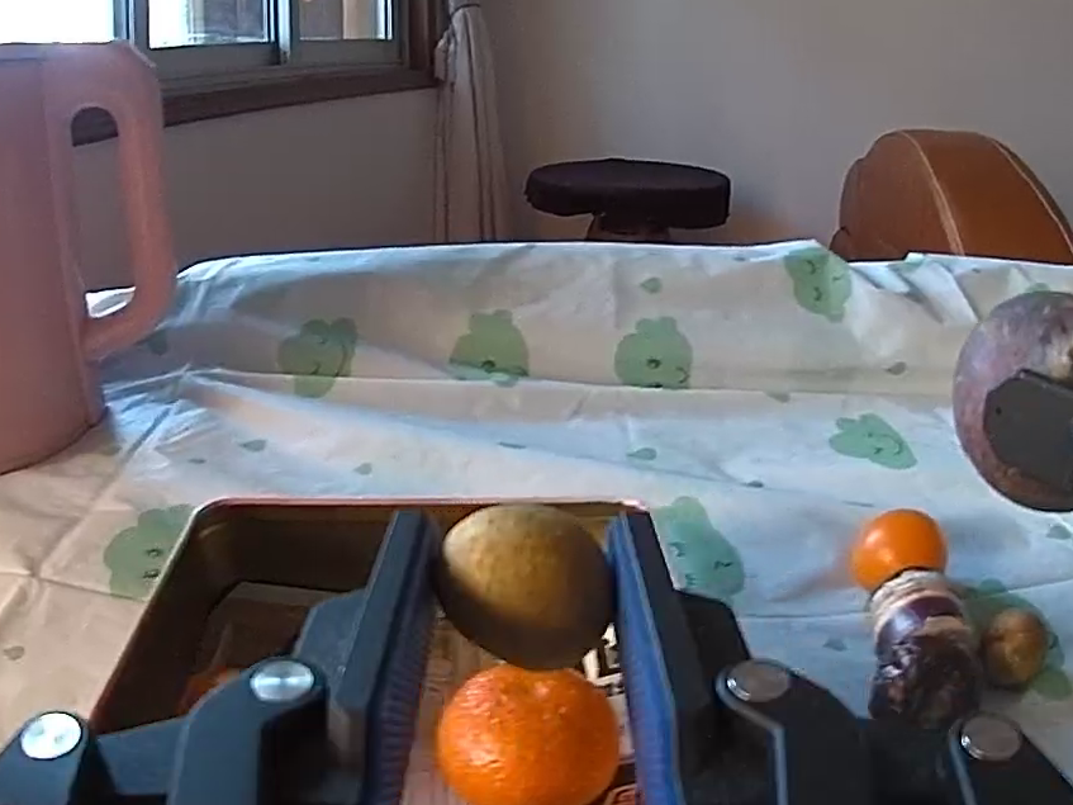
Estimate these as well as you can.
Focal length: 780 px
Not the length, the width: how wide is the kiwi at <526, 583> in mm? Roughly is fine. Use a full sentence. The real width of the kiwi at <526, 583> is roughly 26 millimeters.
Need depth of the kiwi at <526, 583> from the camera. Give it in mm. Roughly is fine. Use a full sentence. Seen from the camera, the kiwi at <526, 583> lies at a depth of 103 millimeters.
